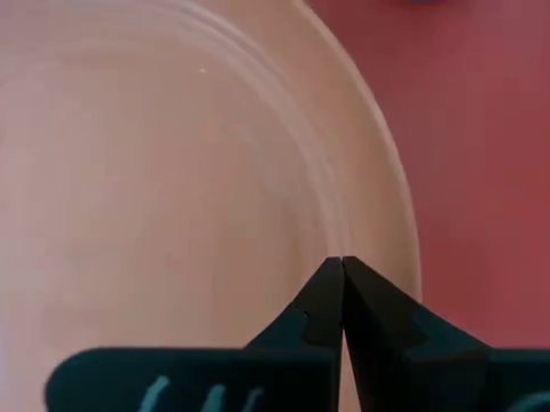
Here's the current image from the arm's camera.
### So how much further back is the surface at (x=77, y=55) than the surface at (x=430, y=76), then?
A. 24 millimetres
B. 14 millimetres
A

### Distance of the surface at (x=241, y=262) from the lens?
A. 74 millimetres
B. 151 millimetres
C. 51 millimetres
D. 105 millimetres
B

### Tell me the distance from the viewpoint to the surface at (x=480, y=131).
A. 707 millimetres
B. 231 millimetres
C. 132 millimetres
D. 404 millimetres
C

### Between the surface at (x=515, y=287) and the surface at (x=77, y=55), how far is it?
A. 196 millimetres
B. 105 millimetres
A

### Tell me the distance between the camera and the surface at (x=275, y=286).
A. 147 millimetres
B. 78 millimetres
A

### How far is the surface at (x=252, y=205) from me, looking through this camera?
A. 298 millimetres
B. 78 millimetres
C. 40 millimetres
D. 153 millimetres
D

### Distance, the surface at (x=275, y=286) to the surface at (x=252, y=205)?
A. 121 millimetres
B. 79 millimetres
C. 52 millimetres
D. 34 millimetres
D

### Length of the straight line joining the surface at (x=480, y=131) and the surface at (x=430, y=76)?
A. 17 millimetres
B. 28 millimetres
B

